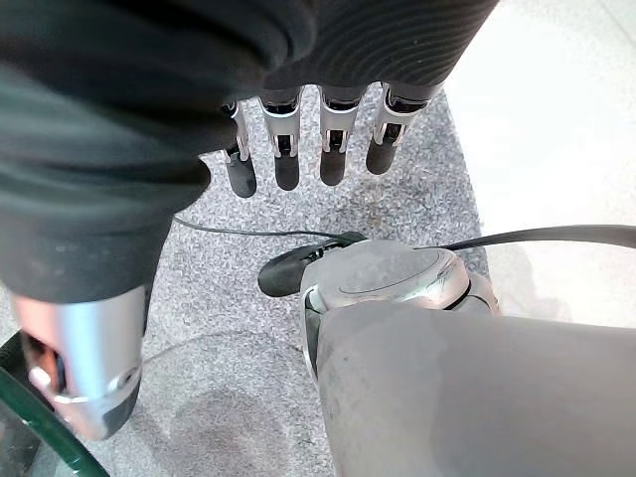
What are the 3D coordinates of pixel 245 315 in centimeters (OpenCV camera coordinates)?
(-10.4, 11.0, 57.2)

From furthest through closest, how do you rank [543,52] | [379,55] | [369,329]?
1. [543,52]
2. [369,329]
3. [379,55]

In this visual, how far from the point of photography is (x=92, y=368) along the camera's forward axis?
0.231ft

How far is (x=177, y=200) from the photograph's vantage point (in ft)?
0.198

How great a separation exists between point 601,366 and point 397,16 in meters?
0.109

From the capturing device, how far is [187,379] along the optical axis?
588 mm

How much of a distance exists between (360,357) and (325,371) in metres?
0.021

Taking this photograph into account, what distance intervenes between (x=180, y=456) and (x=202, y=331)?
10.05 inches

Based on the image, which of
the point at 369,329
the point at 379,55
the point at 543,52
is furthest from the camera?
the point at 543,52

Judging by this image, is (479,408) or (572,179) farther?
(572,179)

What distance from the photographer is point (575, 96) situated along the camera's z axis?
542 millimetres

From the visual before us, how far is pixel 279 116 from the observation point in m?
0.134

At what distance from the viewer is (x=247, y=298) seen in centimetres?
56.9

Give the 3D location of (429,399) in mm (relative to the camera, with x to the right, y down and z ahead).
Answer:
(40, 45, 98)

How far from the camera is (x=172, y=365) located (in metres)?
0.586

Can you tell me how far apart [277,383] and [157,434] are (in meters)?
0.256

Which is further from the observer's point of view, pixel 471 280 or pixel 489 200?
pixel 489 200

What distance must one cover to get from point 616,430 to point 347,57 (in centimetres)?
11.1

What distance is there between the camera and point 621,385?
8.2 centimetres

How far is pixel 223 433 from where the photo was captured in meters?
0.598

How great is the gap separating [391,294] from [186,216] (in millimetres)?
466

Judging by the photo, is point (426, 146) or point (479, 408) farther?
point (426, 146)

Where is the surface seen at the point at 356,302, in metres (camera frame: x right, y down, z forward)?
(0.031, 0.028, 0.184)
